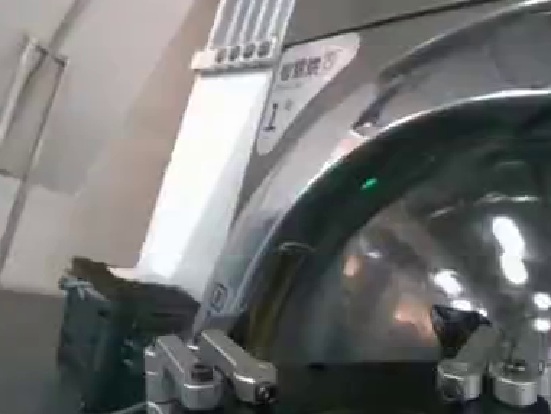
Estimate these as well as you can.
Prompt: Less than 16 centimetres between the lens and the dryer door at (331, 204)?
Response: No

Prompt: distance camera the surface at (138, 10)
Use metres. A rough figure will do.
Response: Approximately 1.49 metres

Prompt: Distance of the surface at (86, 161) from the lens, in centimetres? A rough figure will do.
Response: Approximately 160 centimetres

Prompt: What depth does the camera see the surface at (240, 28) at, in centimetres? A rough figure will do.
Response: Approximately 195 centimetres

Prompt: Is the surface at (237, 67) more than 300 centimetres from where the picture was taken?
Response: No

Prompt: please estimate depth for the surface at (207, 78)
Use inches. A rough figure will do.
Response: Approximately 80 inches

